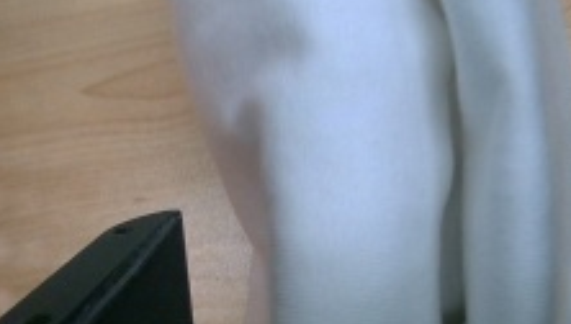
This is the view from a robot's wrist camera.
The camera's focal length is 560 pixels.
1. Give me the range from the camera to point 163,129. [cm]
approximately 18cm
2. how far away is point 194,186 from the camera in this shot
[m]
approximately 0.17m
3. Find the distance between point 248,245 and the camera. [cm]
approximately 16cm
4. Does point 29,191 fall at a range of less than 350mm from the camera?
yes
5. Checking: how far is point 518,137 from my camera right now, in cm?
approximately 7cm
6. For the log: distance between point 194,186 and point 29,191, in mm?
approximately 48mm
